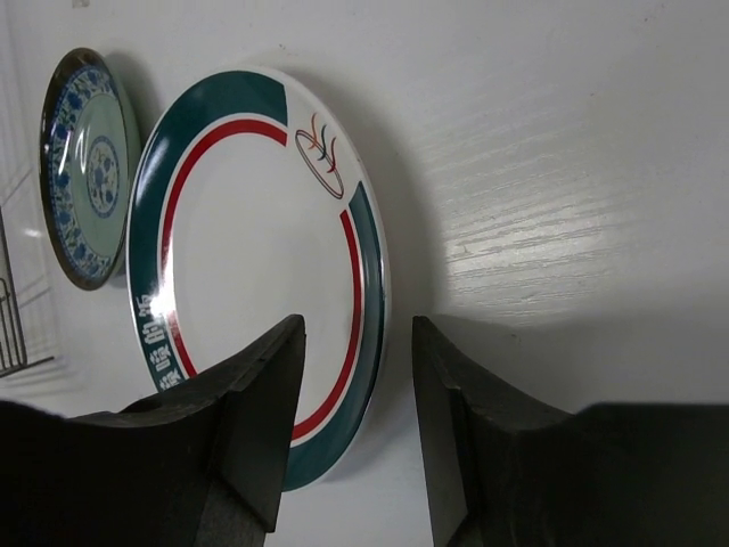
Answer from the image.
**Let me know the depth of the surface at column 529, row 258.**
12.6 centimeters

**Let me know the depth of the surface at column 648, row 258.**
10.8 centimeters

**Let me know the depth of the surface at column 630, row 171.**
10.9 centimeters

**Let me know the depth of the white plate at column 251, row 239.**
19.9 centimeters

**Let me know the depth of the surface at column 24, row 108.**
39.7 centimeters

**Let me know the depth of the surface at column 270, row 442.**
10.1 centimeters

